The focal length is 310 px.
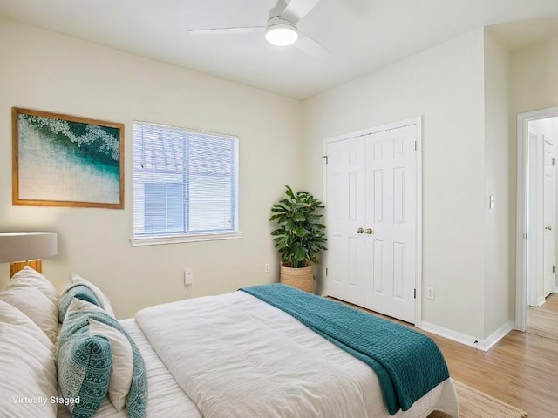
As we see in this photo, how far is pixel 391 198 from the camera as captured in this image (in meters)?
3.39

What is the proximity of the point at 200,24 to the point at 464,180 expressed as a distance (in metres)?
2.71

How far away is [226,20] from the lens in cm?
251

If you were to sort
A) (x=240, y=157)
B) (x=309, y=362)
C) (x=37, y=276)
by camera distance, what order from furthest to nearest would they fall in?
(x=240, y=157) → (x=37, y=276) → (x=309, y=362)

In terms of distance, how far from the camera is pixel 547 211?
13.3 feet

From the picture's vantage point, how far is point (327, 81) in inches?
150

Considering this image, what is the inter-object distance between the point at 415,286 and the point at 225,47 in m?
3.07

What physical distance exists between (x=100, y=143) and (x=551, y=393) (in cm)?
410

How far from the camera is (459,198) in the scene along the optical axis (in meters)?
2.83

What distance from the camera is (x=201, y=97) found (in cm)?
358

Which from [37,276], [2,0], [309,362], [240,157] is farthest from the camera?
[240,157]

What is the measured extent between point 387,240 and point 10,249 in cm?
334

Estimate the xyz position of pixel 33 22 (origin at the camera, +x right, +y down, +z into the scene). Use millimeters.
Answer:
(-2063, -1572, 2566)

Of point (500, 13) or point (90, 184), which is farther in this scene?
point (90, 184)

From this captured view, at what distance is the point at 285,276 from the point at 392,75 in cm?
271

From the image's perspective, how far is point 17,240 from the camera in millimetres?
2127

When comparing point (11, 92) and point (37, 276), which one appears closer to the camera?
point (37, 276)

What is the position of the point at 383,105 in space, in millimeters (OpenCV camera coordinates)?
(1175, -1166, 3445)

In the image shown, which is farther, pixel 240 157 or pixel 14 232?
pixel 240 157

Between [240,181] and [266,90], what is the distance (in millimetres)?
1301

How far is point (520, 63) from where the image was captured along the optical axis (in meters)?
3.01

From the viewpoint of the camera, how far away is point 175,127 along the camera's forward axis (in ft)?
11.2

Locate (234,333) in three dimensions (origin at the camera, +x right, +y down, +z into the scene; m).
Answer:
(-0.25, 0.70, 1.71)
